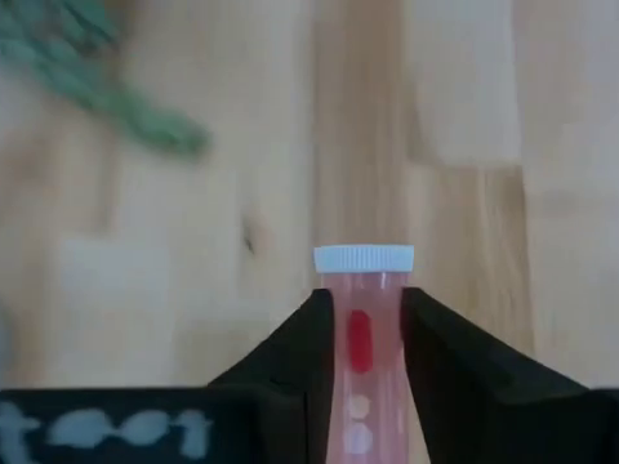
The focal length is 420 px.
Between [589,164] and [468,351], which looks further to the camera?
[589,164]

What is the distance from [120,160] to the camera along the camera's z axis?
0.168 meters

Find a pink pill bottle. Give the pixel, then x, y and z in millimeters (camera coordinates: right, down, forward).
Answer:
(360, 347), at (15, 34, 123)

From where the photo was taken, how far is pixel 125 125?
0.558ft

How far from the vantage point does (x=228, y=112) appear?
0.550 ft

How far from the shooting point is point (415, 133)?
15.9cm

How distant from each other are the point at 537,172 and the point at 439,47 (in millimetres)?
63

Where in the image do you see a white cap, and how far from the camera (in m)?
[364,259], 0.122 m

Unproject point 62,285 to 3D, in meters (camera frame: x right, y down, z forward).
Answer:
(-0.092, 0.020, 0.160)

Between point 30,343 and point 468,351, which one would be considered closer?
point 468,351

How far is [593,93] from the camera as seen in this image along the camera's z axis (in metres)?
0.156

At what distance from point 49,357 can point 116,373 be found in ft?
0.085

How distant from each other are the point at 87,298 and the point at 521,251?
0.528 feet

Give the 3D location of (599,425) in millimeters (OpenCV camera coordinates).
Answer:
(27, 18, 36)

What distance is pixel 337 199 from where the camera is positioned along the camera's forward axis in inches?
6.19

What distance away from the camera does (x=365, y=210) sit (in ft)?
0.510

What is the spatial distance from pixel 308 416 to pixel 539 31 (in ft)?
0.574

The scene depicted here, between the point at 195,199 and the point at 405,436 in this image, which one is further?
the point at 195,199

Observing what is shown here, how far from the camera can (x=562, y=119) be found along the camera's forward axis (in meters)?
0.155
